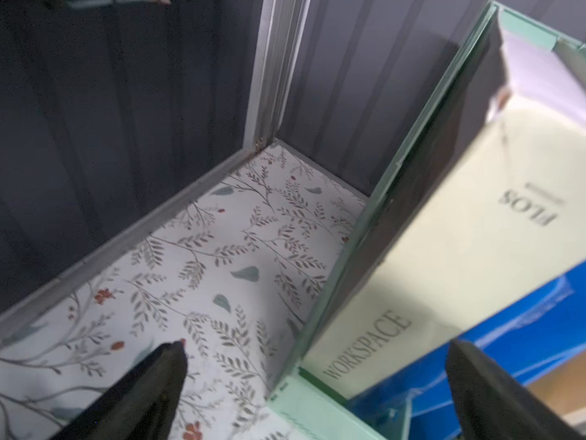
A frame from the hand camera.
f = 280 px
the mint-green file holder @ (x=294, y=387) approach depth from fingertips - 1.9 inches
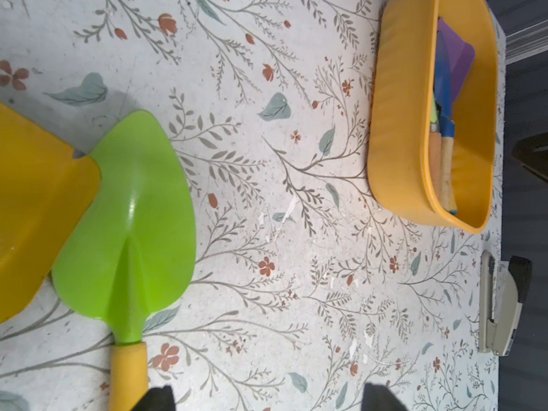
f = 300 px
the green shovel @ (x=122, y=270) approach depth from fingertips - 2.8 inches
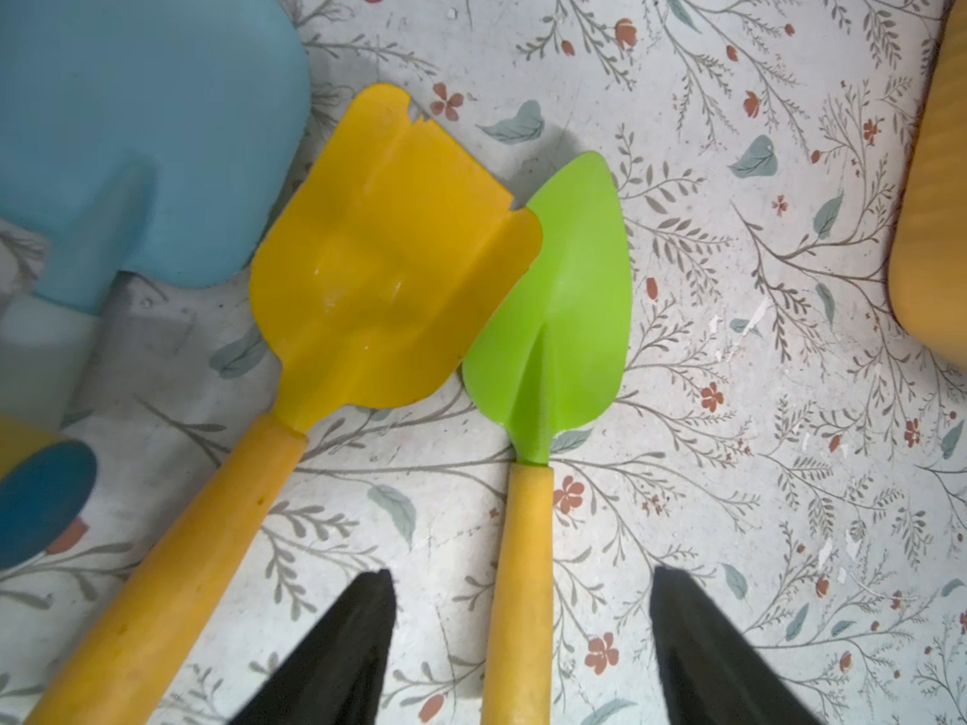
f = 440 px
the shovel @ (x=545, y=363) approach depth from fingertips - 3.5 inches
